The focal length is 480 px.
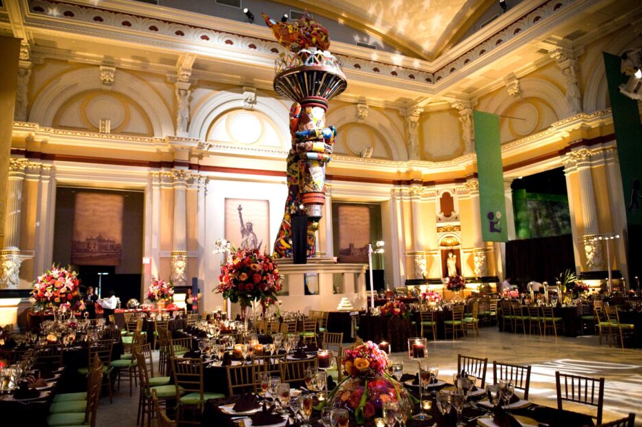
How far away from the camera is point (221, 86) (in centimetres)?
1645

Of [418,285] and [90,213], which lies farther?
[418,285]

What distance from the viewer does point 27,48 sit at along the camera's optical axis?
1347 centimetres

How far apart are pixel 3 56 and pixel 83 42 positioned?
21.2ft

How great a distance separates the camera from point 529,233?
20028 millimetres

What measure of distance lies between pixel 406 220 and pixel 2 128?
46.5 ft

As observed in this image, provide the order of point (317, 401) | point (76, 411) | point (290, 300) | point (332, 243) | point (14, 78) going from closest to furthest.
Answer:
point (317, 401)
point (76, 411)
point (14, 78)
point (290, 300)
point (332, 243)

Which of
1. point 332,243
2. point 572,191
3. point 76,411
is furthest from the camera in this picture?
point 332,243

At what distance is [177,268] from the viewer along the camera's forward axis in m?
14.5

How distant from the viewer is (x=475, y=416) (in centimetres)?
287

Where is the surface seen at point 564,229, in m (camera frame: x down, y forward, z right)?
(0.69, 21.35, 10.90)

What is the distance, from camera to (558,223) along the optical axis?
835 inches

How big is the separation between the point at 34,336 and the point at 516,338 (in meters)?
9.66

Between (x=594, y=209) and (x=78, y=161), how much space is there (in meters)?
15.4

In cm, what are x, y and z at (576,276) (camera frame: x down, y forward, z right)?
(191, 1461, 781)

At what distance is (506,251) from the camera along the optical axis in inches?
774

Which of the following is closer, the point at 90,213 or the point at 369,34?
the point at 90,213

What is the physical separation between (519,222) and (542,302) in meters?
8.82

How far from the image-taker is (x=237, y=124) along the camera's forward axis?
16.5 m

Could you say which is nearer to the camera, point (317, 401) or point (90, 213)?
point (317, 401)

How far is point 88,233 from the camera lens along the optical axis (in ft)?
50.3

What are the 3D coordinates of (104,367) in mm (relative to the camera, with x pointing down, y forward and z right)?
(2061, 6381, -2905)

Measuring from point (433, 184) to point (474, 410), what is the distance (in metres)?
16.7
